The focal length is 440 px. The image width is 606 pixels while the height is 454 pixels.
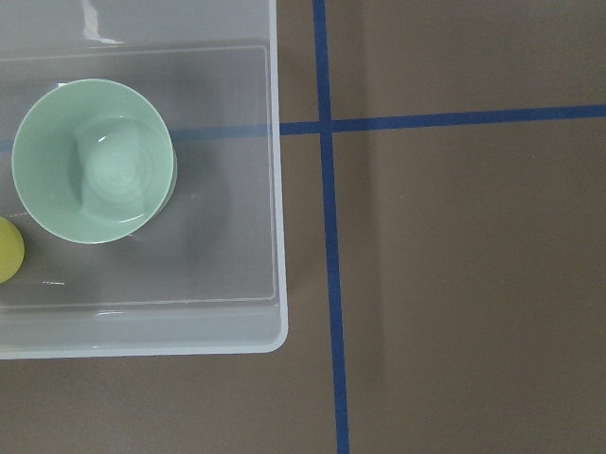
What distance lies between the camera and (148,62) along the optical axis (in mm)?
371

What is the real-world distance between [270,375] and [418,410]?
12.4 centimetres

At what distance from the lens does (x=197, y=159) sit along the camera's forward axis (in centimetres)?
36.8

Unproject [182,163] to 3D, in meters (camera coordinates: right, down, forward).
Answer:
(-0.101, -0.056, 0.369)

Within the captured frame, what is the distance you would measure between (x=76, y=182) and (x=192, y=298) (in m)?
0.136

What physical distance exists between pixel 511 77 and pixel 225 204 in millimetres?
258

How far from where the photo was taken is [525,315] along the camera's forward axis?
35.8cm

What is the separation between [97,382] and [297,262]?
196 millimetres

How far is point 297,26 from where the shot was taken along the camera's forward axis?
367 millimetres

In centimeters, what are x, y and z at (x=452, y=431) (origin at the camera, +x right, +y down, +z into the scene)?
(12.1, 16.5, 35.9)

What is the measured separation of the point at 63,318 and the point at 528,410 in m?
0.390

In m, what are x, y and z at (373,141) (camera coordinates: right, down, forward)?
(0.058, -0.073, 0.364)

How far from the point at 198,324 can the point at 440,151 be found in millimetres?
237

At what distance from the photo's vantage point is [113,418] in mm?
367

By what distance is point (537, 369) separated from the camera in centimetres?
35.7

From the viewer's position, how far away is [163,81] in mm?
370

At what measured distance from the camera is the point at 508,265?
1.179 feet

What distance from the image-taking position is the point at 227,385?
365 mm
